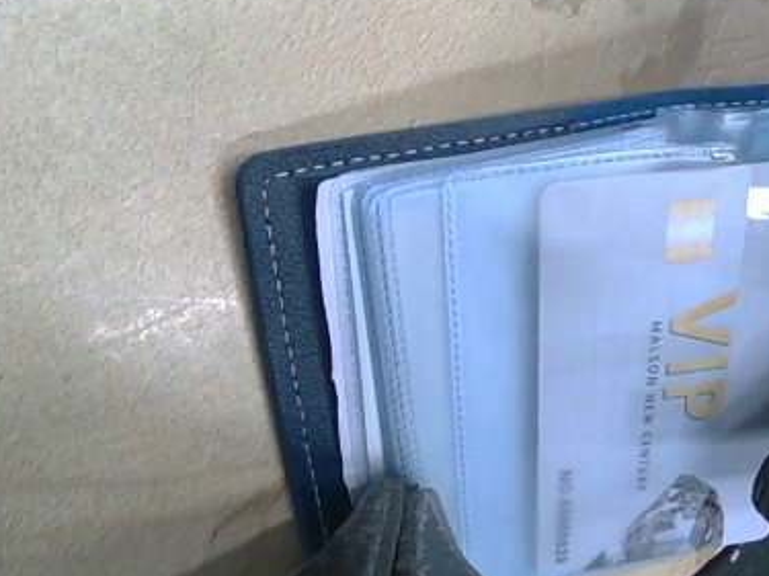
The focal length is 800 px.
How far should the hand move laterally to line up with the wallet near (x=439, y=199)?
Answer: right 0.7 centimeters
In this picture, how far from the camera is the card near (x=681, y=279)?
1. 13.9 centimeters
2. 4.9 centimeters
3. 2.9 centimeters
4. 8.2 centimeters
Answer: 1. 13.9 centimeters
Looking down the gripper's axis, how far ahead of the tips is the wallet near (x=439, y=199)?
Answer: 2.2 centimeters
How far left or right of the fingertips is the card near (x=681, y=279)?
1. left 4.9 centimeters
2. right 4.9 centimeters
Answer: 2. right 4.9 centimeters
